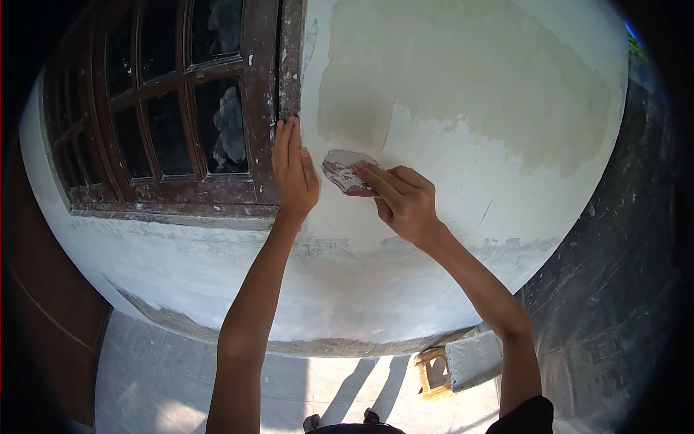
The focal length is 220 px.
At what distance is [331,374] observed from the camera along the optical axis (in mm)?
1156

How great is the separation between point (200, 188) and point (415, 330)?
100.0 centimetres

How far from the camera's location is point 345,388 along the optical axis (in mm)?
1092

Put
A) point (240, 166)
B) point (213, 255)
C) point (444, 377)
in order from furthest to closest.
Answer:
point (444, 377), point (213, 255), point (240, 166)

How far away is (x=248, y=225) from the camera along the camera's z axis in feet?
1.45

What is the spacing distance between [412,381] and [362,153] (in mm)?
1444

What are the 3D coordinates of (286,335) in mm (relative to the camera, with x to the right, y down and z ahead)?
(-283, 534, 922)

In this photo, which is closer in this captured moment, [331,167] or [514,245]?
[331,167]

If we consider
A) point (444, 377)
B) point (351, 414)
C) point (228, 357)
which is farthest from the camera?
point (444, 377)

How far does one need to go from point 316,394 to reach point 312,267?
3.522 ft

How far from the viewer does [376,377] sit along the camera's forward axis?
1153 mm

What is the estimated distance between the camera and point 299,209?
0.35 meters

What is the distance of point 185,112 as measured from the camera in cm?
28.3

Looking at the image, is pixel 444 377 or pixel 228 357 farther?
pixel 444 377

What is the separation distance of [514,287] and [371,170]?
0.86m

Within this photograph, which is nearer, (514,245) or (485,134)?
(485,134)

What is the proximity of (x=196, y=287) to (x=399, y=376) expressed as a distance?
126.6 cm

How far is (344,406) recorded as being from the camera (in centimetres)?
98.9

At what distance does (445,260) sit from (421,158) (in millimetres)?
168

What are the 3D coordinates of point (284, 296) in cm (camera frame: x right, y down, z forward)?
(-19.0, 22.7, 63.9)

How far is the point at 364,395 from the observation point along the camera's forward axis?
41.72 inches

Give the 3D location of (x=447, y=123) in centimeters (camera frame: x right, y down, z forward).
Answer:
(15.9, -15.6, 29.9)

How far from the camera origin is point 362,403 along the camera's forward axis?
1.01m
